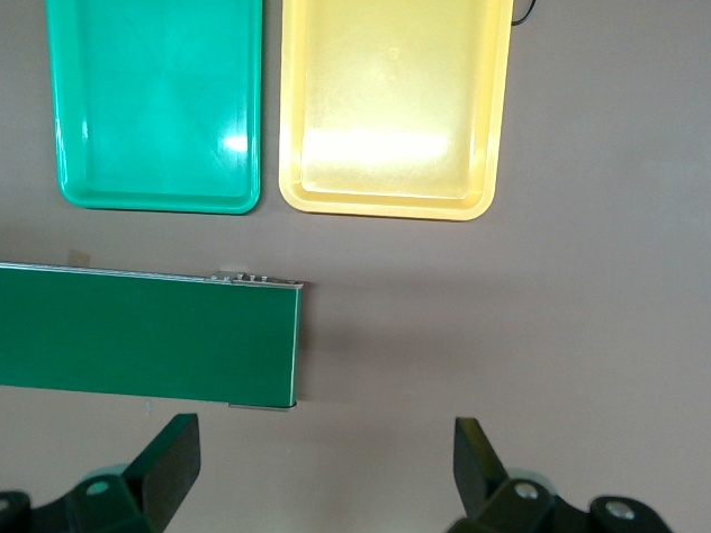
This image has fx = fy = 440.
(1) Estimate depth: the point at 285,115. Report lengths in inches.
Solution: 20.7 inches.
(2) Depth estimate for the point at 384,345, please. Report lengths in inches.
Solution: I'd estimate 23.2 inches.
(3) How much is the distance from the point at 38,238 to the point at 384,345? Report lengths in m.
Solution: 0.482 meters or so.
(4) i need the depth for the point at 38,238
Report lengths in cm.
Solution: 57.8 centimeters from the camera.
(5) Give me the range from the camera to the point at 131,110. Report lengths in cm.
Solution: Its depth is about 55.1 centimeters.
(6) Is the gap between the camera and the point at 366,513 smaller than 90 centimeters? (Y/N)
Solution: Y
